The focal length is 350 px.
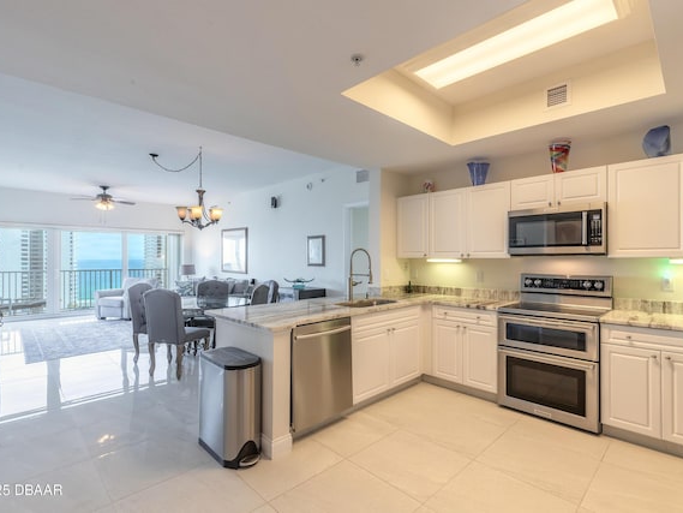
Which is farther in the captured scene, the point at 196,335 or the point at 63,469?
the point at 196,335

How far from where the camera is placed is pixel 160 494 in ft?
6.80

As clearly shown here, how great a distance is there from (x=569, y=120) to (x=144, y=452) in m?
4.05

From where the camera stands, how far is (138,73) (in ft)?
6.84

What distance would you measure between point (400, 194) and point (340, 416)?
2709mm

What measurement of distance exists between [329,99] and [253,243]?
5.72 m

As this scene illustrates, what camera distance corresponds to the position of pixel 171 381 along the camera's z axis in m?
3.94

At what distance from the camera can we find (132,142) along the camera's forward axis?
4.49m

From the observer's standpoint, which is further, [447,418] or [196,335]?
[196,335]

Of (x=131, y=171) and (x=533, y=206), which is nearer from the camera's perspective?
(x=533, y=206)

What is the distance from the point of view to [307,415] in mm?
2666

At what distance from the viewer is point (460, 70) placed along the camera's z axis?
109 inches

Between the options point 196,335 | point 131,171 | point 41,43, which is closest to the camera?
point 41,43

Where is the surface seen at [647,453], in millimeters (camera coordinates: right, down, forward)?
(2190, 1407, 2440)

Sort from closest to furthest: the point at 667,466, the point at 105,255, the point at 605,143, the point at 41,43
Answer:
the point at 41,43 → the point at 667,466 → the point at 605,143 → the point at 105,255

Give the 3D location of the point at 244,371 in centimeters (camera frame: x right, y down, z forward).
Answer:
(-66, 78, 240)

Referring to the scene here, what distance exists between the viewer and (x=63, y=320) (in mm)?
7792

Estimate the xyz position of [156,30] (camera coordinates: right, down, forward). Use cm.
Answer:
(-89, -109, 171)

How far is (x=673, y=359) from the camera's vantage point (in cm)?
235

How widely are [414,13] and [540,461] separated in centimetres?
283

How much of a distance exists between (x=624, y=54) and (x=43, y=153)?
6.69 metres

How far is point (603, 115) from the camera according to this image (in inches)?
103

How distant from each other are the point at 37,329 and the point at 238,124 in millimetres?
6730
